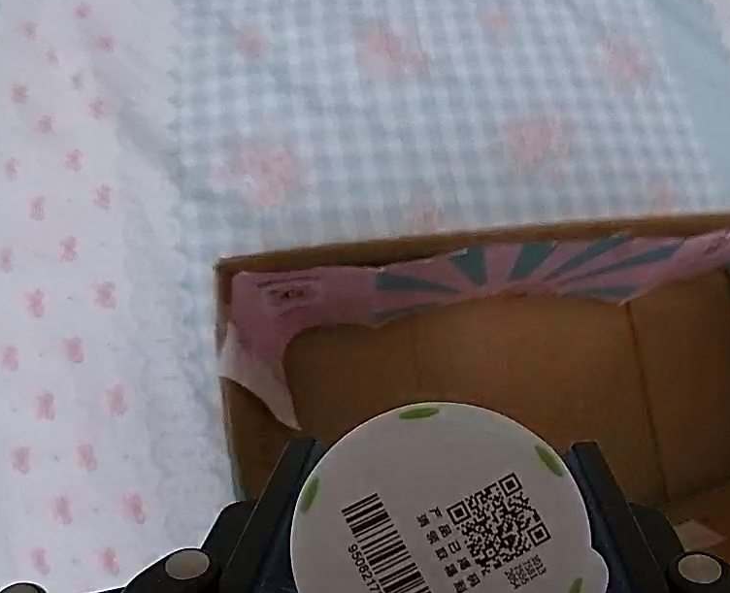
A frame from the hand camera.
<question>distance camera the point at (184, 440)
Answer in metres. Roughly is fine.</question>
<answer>0.31</answer>
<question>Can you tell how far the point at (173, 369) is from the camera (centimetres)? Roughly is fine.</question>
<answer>32</answer>
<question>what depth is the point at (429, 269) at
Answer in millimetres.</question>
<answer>259</answer>
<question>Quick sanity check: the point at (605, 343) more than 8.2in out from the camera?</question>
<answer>yes</answer>
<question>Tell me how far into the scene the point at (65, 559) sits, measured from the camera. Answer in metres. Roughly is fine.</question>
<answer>0.29</answer>
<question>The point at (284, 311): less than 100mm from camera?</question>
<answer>no</answer>
